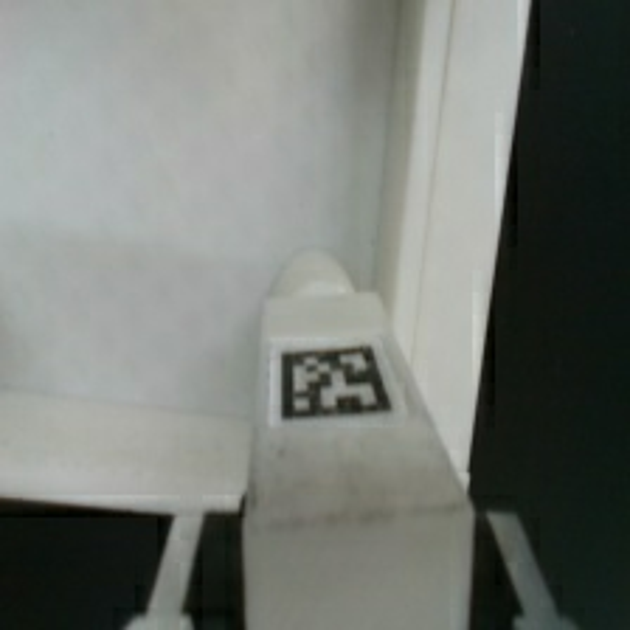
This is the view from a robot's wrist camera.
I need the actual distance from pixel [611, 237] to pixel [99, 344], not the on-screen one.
7.0 inches
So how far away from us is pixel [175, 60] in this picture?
5.3 inches
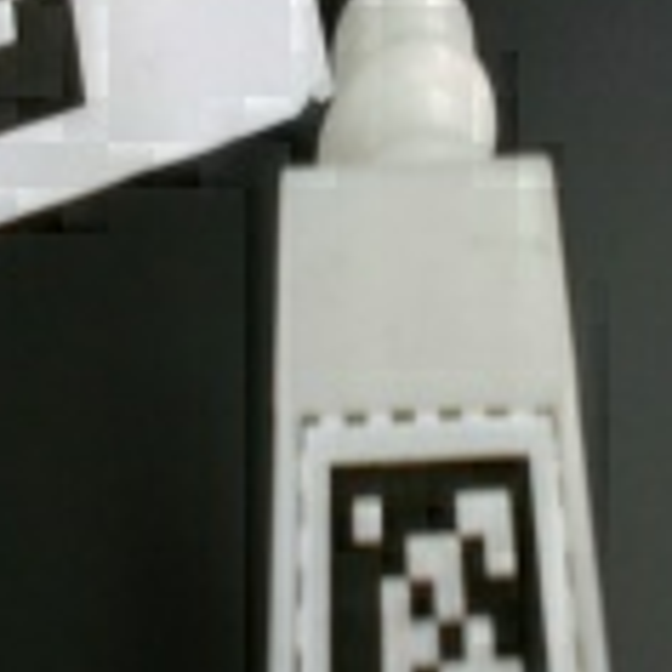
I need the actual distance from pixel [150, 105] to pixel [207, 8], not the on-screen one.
0.7 inches
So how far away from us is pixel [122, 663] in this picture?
6.5 inches
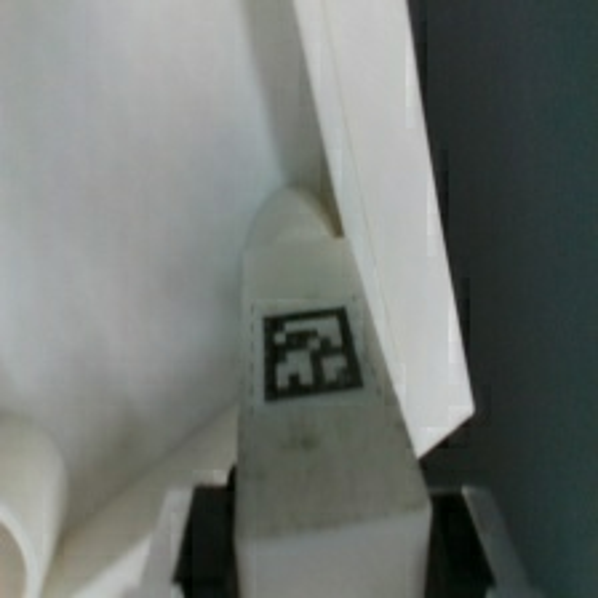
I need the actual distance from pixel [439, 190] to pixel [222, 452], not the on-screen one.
3.8 inches
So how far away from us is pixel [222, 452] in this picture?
6.2 inches
